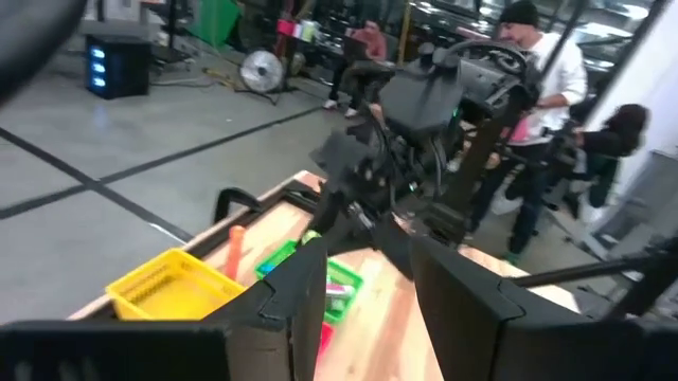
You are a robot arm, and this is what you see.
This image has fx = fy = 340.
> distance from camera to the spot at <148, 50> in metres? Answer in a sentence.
The camera is 3.15m from the spot at <148, 50>.
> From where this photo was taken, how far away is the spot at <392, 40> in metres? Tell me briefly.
Around 3.66m.
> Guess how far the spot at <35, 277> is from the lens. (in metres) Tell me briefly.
Around 1.38m.
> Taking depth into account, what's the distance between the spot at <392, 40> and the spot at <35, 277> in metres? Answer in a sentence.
It's about 3.51m.
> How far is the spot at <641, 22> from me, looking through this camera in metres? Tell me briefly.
Roughly 3.53m.
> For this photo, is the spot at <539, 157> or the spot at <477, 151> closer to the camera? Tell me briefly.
the spot at <477, 151>
